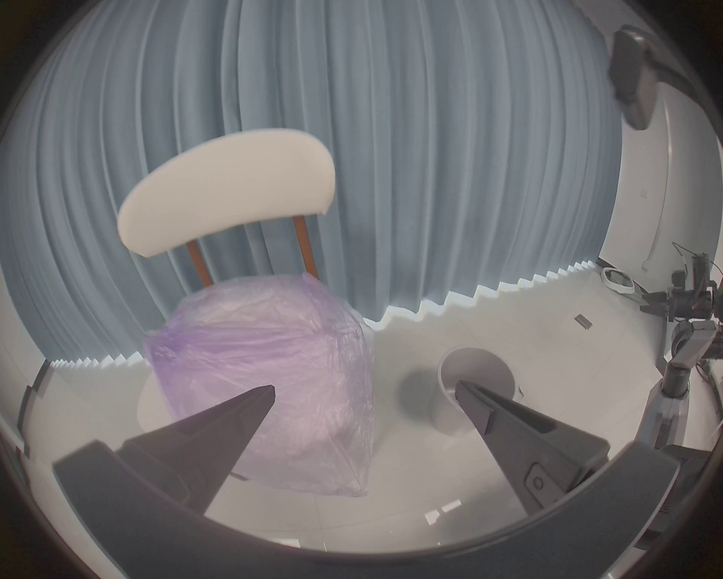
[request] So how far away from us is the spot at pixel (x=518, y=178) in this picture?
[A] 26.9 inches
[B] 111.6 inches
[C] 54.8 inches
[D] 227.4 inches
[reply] A
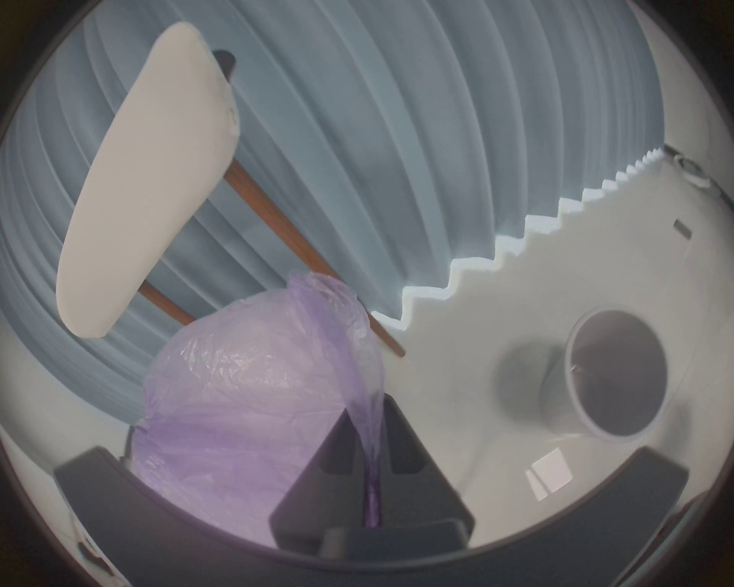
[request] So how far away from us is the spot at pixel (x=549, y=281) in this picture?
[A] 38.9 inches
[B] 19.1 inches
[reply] B
